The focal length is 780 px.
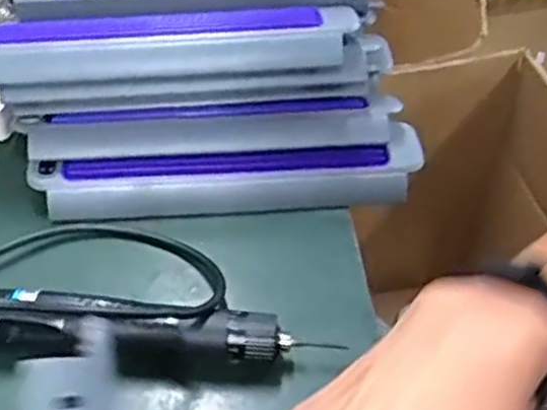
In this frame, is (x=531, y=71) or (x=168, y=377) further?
(x=531, y=71)

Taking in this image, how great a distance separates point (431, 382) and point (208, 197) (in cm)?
32.6

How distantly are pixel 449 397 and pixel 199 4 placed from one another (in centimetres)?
39.0

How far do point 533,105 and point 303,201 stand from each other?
2.317ft

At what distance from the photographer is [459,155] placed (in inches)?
49.00

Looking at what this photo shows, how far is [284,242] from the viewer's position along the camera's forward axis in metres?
0.599

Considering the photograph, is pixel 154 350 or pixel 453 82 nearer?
pixel 154 350

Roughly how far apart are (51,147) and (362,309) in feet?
0.854

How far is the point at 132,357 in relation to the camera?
1.629ft

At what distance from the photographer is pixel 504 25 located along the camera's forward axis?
5.969ft

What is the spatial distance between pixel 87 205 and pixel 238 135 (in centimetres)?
12.8

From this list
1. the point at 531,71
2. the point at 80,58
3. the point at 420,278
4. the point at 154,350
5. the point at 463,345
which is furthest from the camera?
the point at 420,278

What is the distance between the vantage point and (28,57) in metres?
0.548

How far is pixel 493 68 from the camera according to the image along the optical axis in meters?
1.155

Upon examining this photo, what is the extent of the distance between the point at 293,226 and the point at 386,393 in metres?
0.311

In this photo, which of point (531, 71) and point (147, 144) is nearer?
point (147, 144)

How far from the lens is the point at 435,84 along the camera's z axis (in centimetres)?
115.8

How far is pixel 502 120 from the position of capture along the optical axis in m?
1.206

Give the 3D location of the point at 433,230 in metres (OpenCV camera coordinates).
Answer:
(0.272, 0.043, 1.357)

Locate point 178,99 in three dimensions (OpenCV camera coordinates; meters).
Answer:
(-0.073, -0.080, 0.589)

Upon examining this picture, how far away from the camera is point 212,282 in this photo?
1.797 feet

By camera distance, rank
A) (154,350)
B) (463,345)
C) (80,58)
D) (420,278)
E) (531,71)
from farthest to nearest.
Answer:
(420,278)
(531,71)
(80,58)
(154,350)
(463,345)

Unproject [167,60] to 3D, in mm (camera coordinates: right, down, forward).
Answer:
(-78, -107, 571)
